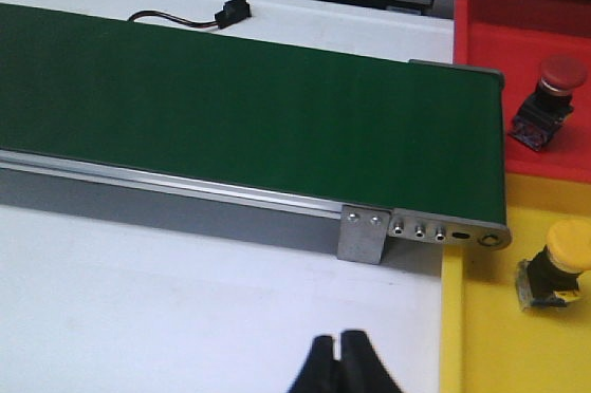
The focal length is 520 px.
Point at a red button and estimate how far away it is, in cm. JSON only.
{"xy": [562, 72], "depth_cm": 41.7}
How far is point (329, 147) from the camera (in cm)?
37.2
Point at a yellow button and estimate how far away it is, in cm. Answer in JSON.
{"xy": [576, 246], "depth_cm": 32.9}
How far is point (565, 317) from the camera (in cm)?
38.3
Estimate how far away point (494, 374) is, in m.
0.357
